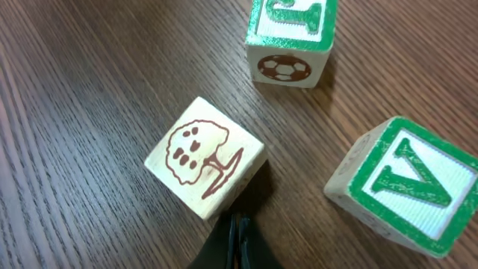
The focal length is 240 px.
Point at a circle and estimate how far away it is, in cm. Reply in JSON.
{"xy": [284, 68], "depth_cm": 9.5}
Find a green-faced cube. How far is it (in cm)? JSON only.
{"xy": [291, 31], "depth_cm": 8.4}
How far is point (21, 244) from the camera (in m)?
0.112
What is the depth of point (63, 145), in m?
0.121
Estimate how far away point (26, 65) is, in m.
0.136
